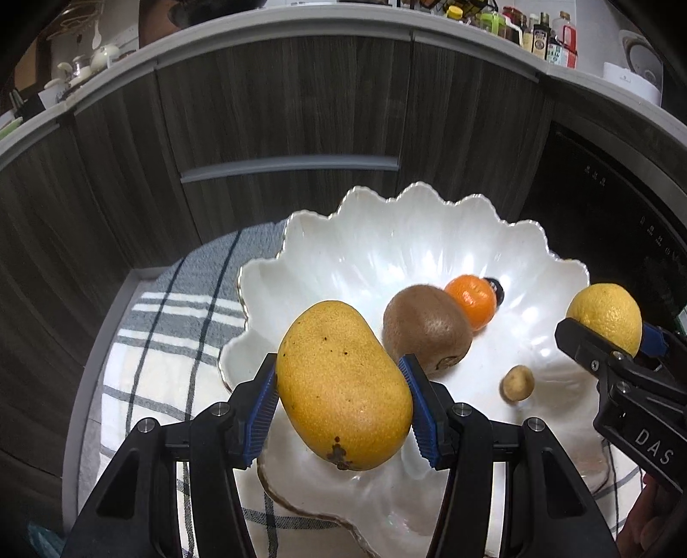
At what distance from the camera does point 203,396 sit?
16.5 cm

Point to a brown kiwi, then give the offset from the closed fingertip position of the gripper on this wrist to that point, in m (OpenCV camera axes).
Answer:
[425,329], offset (0.051, -0.013, 0.022)

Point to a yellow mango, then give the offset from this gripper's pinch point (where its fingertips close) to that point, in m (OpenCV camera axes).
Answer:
(344, 393), offset (0.001, -0.001, -0.047)

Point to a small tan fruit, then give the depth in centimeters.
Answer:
(518,383), 14.6 centimeters

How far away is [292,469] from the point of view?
98 millimetres

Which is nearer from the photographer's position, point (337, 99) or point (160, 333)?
point (160, 333)

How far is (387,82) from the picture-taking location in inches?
17.12

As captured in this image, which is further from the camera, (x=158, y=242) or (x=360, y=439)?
(x=158, y=242)

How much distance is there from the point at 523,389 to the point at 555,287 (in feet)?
0.348

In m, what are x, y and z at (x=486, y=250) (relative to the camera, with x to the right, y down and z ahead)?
(0.141, -0.041, 0.227)

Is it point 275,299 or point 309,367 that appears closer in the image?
point 309,367

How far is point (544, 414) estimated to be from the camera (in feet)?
0.465

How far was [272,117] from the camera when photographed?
49.3cm

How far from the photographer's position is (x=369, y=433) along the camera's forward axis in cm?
7.5

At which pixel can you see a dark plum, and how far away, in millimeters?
(494,286), 198 millimeters

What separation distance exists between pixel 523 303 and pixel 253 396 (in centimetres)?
23.8

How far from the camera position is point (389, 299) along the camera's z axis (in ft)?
0.731

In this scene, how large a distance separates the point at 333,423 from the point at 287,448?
50 mm

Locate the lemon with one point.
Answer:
(606, 318)

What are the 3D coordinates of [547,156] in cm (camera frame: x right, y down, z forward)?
(54.6, -35.9, 46.6)

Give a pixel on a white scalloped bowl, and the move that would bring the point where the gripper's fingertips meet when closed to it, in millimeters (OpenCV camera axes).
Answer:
(387, 258), offset (41, -65, 100)

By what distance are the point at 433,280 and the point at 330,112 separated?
48.4 centimetres

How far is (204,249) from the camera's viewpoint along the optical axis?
27.4cm
